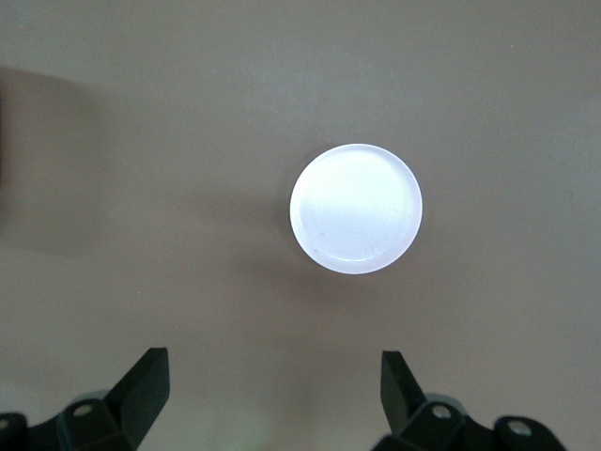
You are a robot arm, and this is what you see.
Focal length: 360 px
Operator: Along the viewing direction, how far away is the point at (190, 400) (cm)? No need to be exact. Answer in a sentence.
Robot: The point at (190, 400) has a depth from the camera of 61 cm.
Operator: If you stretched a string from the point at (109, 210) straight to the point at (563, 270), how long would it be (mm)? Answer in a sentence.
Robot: Between the point at (109, 210) and the point at (563, 270), the distance is 684 mm.
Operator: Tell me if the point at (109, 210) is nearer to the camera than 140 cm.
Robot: yes
